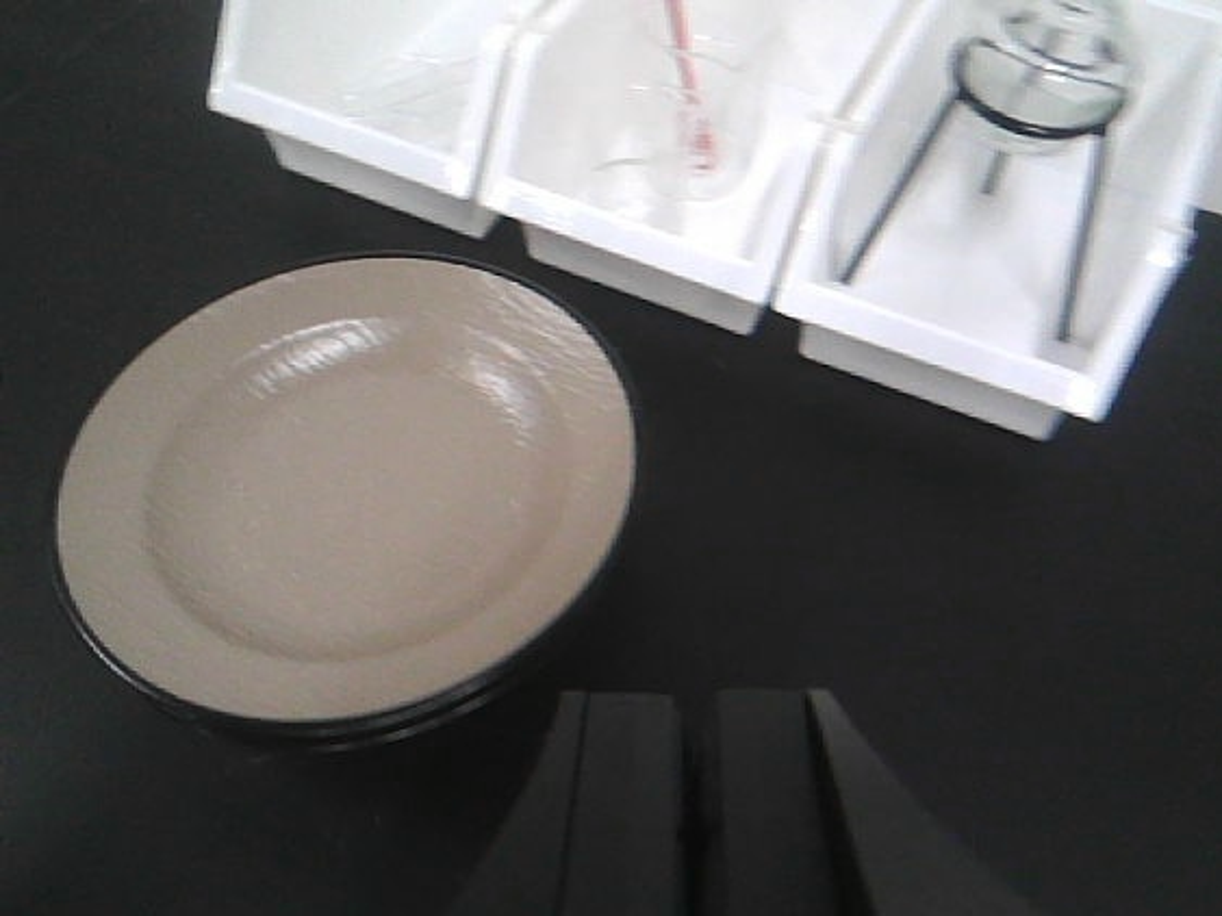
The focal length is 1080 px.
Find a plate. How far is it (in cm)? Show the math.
Location: (350, 487)
Edge pixels: (59, 494), (630, 494)
Apparent span = 630 - 59 = 571 px
Physical span ≈ 21.5 cm
Distance = focal length * physical span / apparent span = 1080 * 21.5 / 571 = 40.7 cm
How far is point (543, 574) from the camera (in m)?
0.407
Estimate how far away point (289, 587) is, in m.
0.422
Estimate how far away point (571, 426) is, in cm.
44.7
